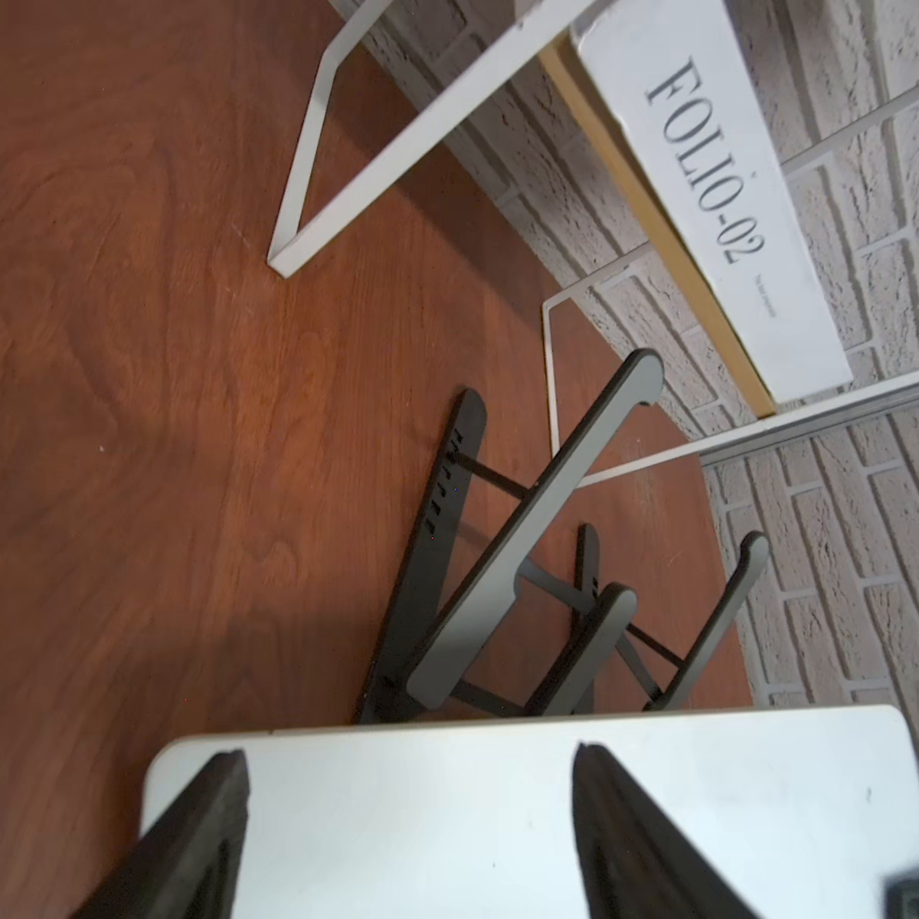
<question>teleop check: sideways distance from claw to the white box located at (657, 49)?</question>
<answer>Right 8.3 cm.</answer>
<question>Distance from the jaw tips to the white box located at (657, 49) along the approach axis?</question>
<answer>15.4 cm.</answer>
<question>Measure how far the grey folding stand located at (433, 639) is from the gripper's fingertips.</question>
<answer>13.7 cm.</answer>
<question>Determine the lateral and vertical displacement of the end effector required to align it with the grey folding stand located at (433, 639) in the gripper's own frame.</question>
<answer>Right 0.8 cm; down 7.9 cm.</answer>
